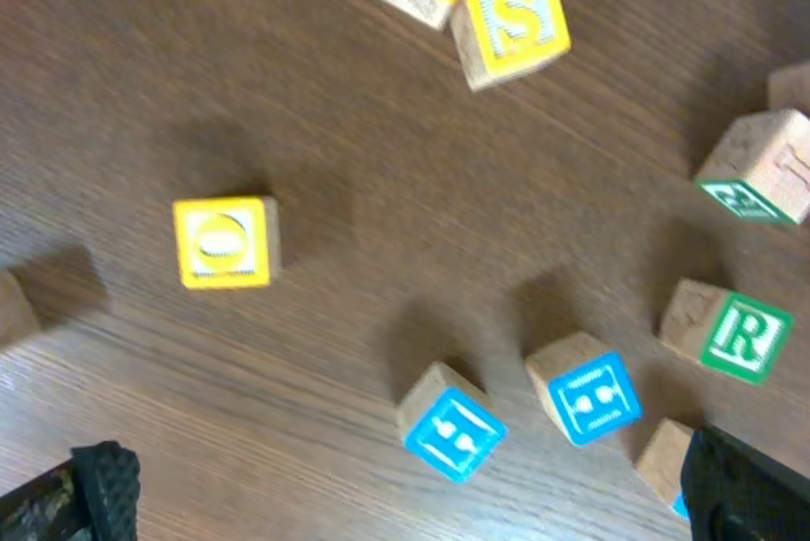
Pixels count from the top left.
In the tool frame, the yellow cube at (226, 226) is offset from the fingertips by 6 cm left, 1 cm up and 10 cm forward.
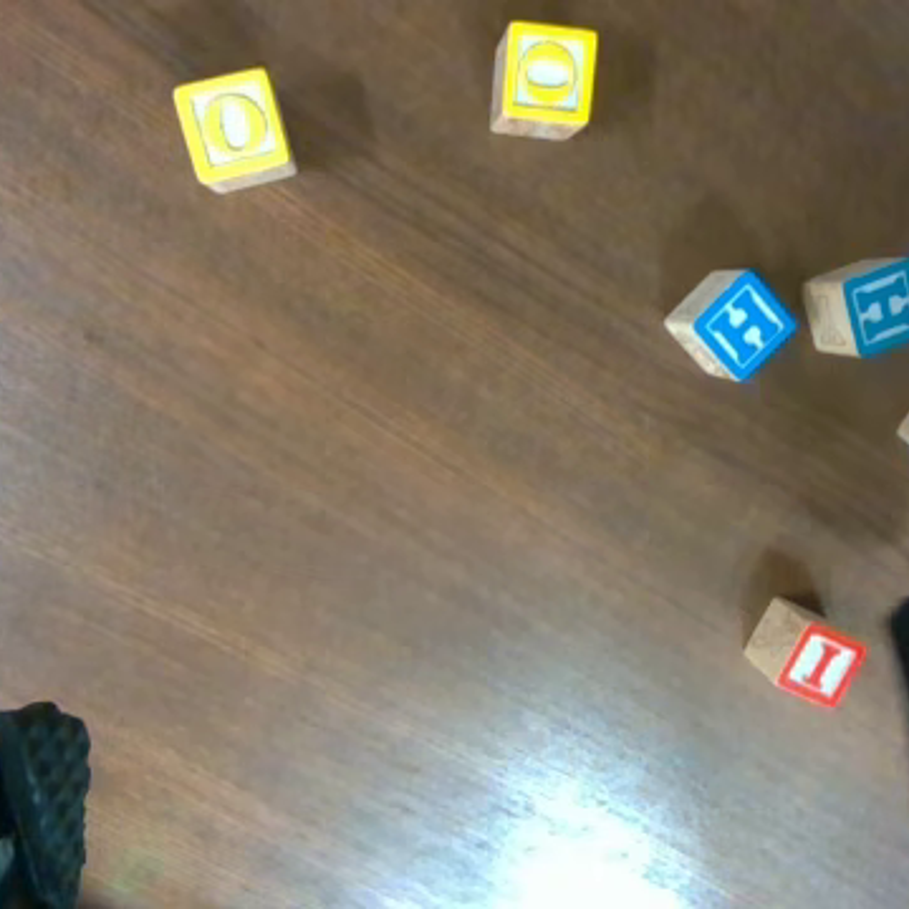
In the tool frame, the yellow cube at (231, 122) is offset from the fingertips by 8 cm left, 5 cm up and 21 cm forward.
